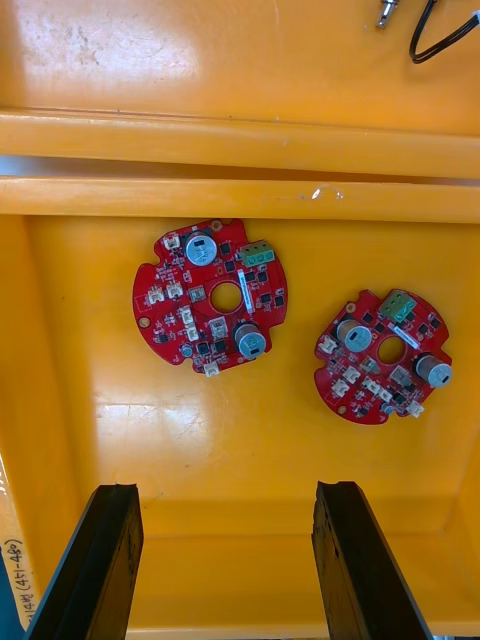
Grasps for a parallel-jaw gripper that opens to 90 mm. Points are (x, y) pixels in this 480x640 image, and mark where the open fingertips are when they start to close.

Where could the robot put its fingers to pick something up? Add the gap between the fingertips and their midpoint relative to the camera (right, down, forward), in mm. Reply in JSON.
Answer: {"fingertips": [[297, 357], [393, 420]], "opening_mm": 88, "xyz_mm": [78, 54, 264]}

